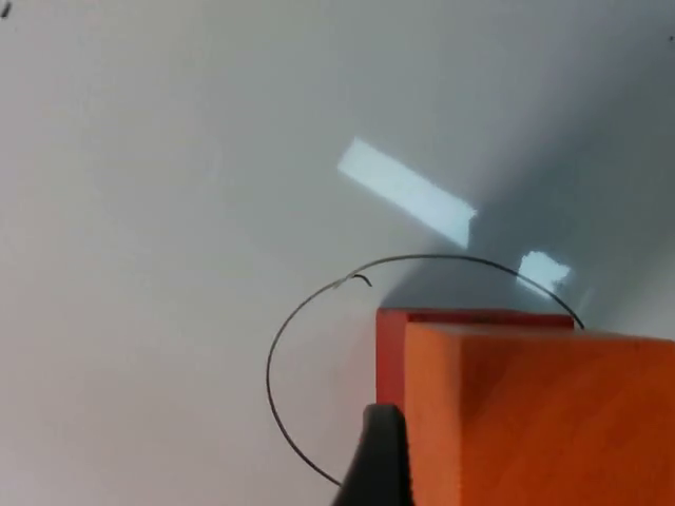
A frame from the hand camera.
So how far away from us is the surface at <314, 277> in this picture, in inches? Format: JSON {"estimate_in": 9.3}
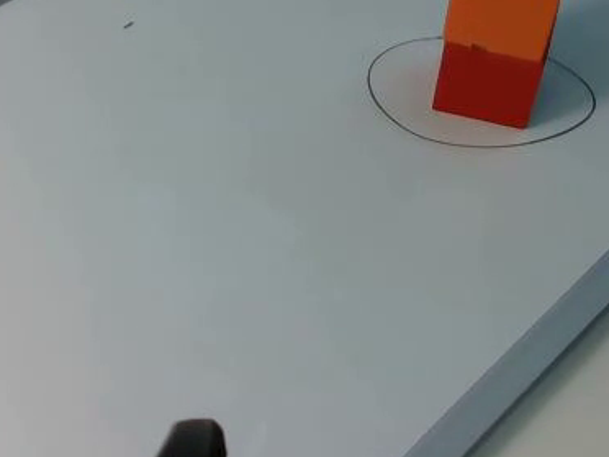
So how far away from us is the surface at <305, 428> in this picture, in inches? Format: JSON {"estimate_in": 16.7}
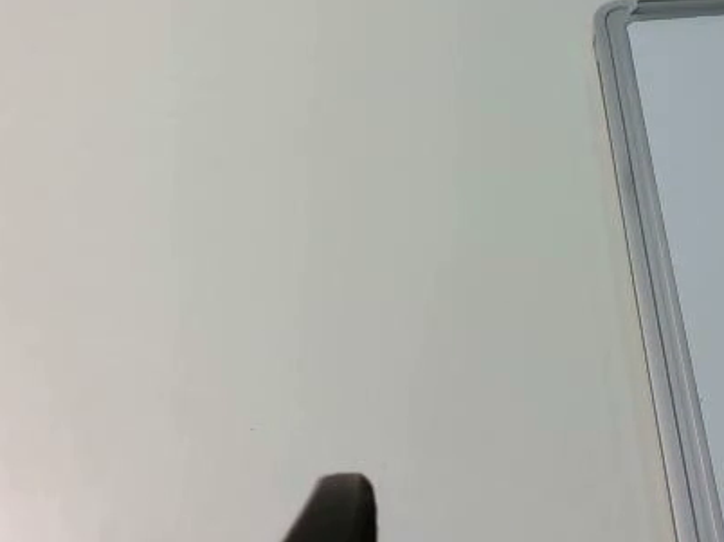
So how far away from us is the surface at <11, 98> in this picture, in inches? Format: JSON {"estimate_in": 23.9}
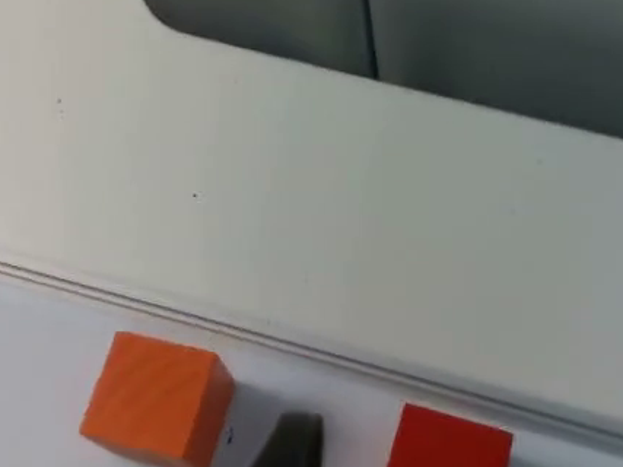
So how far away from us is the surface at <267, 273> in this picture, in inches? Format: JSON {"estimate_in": 18.7}
